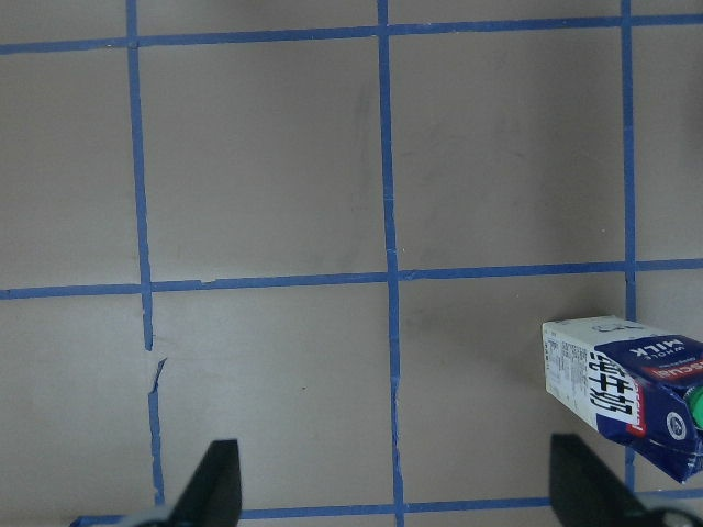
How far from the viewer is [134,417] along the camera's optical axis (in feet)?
1.689

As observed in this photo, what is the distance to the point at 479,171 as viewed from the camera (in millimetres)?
499

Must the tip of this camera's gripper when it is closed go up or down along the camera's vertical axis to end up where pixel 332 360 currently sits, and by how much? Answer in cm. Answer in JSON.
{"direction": "down", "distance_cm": 4.0}

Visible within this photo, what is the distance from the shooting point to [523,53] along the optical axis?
0.491 m

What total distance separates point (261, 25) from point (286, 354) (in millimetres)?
320

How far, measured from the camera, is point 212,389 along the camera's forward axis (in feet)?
1.684

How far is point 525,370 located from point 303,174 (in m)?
0.295

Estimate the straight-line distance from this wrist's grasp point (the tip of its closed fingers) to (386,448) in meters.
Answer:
0.381

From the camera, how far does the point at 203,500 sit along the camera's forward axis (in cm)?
11.3

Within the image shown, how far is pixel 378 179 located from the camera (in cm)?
49.9

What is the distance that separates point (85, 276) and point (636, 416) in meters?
0.499

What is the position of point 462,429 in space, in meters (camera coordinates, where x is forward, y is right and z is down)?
(0.517, 0.110, 0.168)

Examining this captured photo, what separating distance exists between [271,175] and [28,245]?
0.823 feet

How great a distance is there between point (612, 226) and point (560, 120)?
0.383 feet

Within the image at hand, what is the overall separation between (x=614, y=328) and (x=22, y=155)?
22.53 inches

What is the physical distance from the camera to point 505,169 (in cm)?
49.9

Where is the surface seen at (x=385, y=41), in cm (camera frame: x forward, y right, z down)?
(49.0, 3.0, -21.3)

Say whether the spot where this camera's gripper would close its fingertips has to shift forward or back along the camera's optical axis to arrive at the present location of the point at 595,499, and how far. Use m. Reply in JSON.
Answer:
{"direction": "back", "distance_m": 0.043}

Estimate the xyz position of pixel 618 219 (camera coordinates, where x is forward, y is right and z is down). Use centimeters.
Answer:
(50.3, 26.1, -4.4)

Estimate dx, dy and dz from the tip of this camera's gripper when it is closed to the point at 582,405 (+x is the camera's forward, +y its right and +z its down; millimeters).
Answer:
(268, 180, 62)

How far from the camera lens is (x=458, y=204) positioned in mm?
501

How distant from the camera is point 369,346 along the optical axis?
0.511 meters
